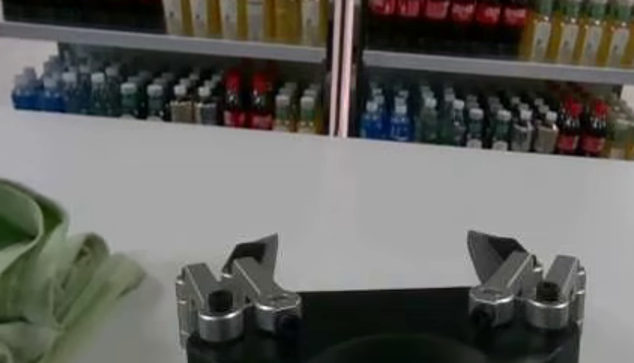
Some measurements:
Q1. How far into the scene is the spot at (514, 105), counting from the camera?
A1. About 1428 mm from the camera.

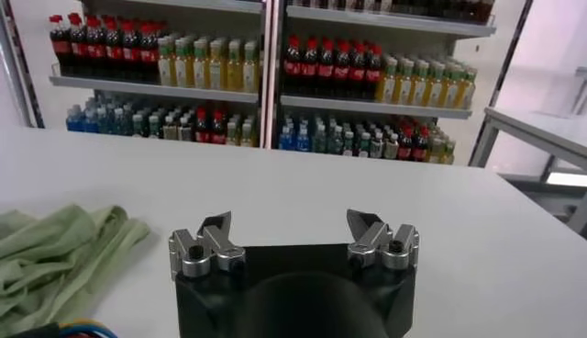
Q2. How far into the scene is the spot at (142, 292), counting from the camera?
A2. About 271 mm from the camera.

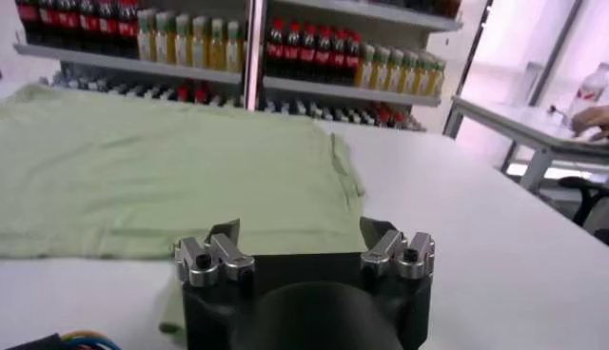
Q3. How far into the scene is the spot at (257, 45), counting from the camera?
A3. About 793 mm from the camera.

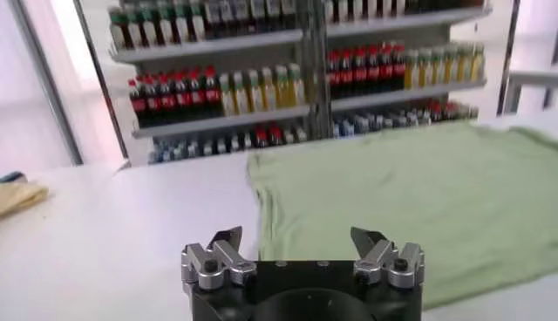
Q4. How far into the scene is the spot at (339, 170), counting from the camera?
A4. About 530 mm from the camera.

